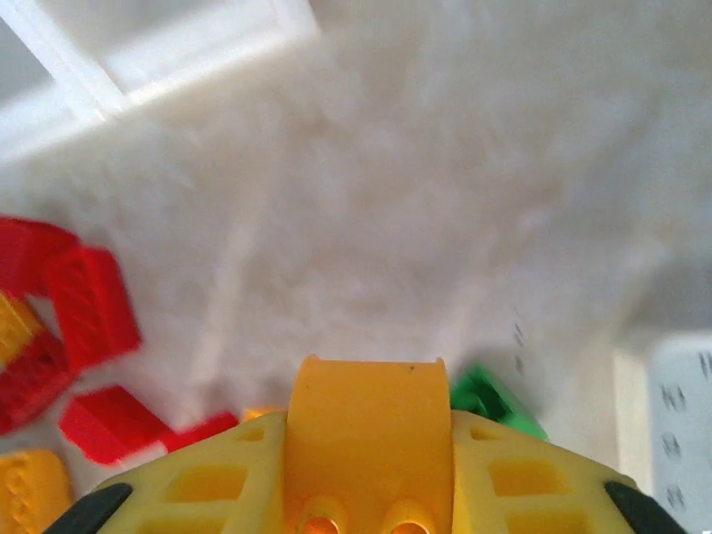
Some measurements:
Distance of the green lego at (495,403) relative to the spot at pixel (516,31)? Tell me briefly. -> approx 0.168 m
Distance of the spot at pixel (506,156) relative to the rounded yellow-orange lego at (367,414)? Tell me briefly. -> approx 0.158 m
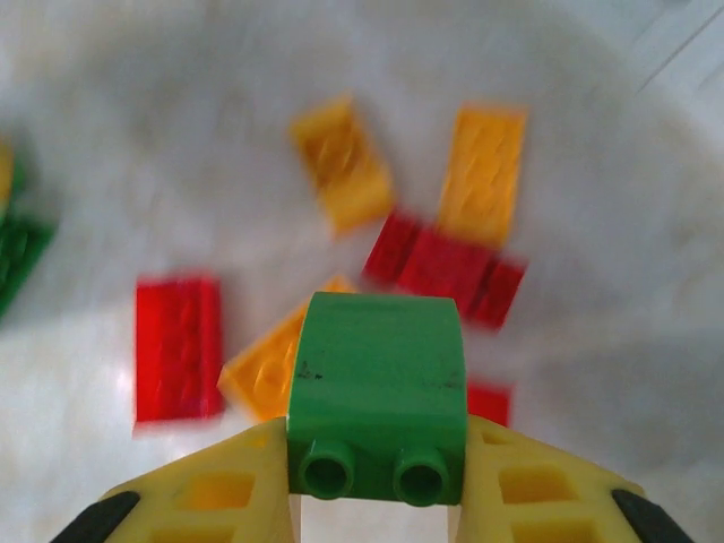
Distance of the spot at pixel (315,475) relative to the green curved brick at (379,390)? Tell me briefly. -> approx 0.019 m
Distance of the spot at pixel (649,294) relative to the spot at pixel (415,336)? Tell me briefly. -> approx 0.165 m
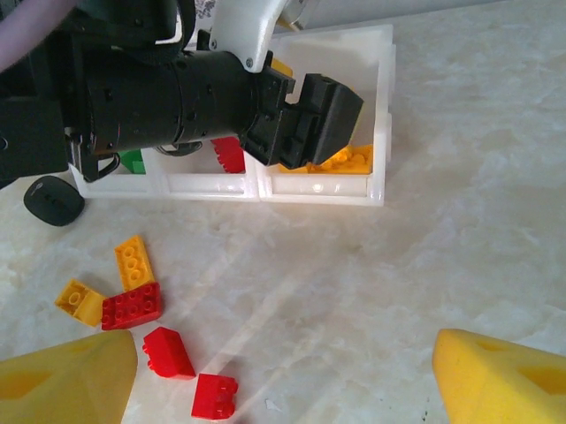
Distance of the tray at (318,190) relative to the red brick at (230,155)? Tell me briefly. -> approx 0.118 m
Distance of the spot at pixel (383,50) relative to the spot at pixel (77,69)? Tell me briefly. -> approx 0.279 m
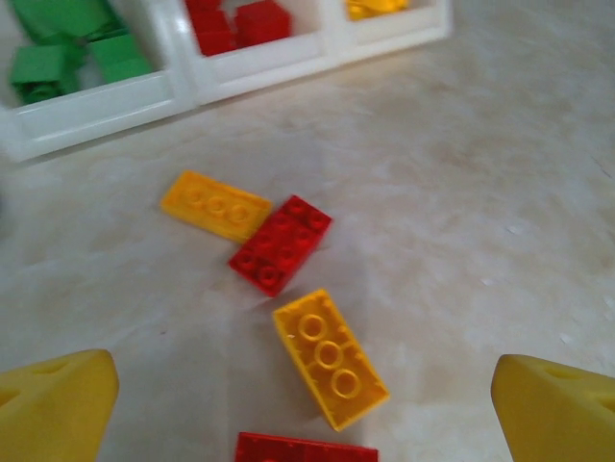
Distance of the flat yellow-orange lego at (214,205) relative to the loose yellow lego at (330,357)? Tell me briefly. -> approx 0.119 m
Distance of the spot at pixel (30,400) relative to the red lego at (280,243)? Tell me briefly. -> approx 0.161 m
